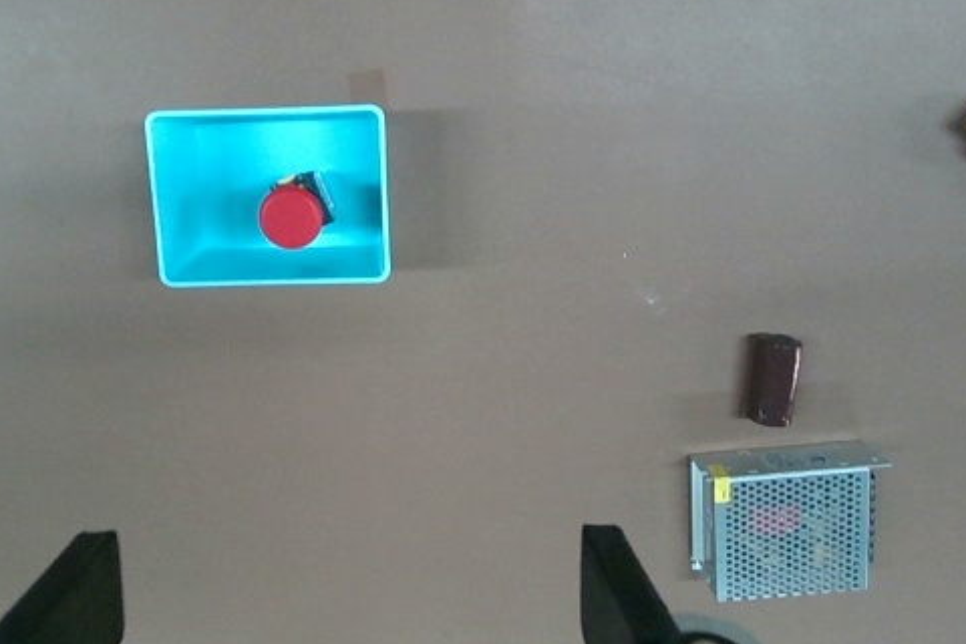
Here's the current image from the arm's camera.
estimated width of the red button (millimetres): 37
